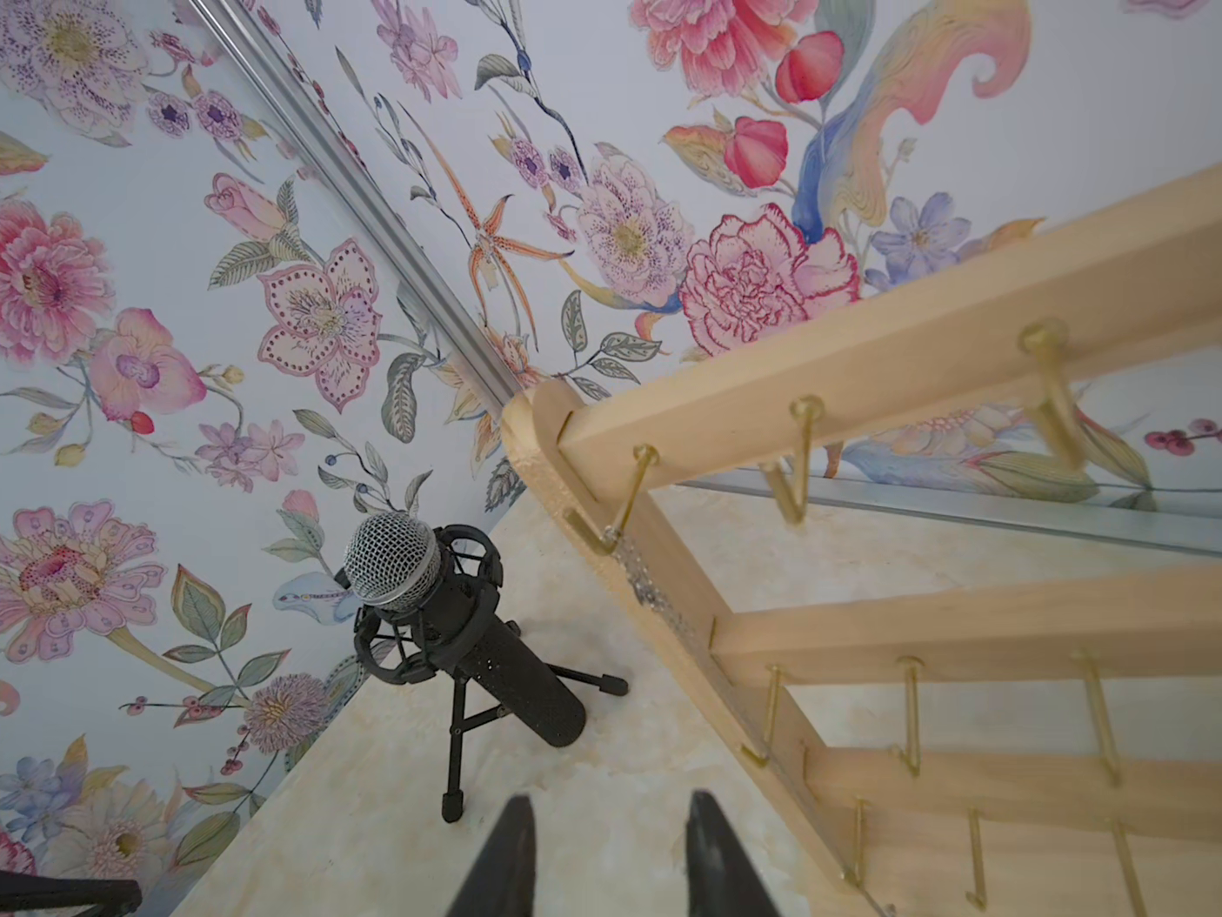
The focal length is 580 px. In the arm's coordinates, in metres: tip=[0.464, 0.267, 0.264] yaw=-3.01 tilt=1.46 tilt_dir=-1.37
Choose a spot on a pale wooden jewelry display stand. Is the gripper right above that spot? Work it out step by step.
Pale wooden jewelry display stand: at (1198, 900)
Going straight down, the gripper lands: below the picture
Error right in the picture ≈ 0.112 m
Error up in the picture ≈ 0.054 m
Picture right, in the arm's axes = (cos(yaw), sin(yaw)) = (cos(-3.01), sin(-3.01)) = (-0.991, -0.131)
Picture up, in the arm's axes = (-sin(yaw), cos(yaw)) = (0.131, -0.991)
Move = error right · picture right + error up · picture up = 0.112 · (-0.991, -0.131) + 0.054 · (0.131, -0.991) = (-0.104, -0.068) m
Goal = tip + move = (0.464, 0.267) + (-0.104, -0.068) = (0.360, 0.199) m
Length of the move = √((-0.104)² + (-0.068)²) = 0.124 m
Lined up (within 0.02 m)? 0.124 ≥ 0.02, so no
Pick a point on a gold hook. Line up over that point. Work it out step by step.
Gold hook: at (647, 454)
Going straight down, the gripper lands: below the picture
Error right in the picture ≈ 0.020 m
Error up in the picture ≈ 0.073 m
Picture right, in the arm's axes = (cos(yaw), sin(yaw)) = (cos(-3.01), sin(-3.01)) = (-0.991, -0.131)
Picture up, in the arm's axes = (-sin(yaw), cos(yaw)) = (0.131, -0.991)
Move = error right · picture right + error up · picture up = 0.020 · (-0.991, -0.131) + 0.073 · (0.131, -0.991) = (-0.010, -0.075) m
Goal = tip + move = (0.464, 0.267) + (-0.010, -0.075) = (0.454, 0.192) m
Length of the move = √((-0.010)² + (-0.075)²) = 0.076 m
Already lined up (within 0.02 m)? 0.076 ≥ 0.02, so no
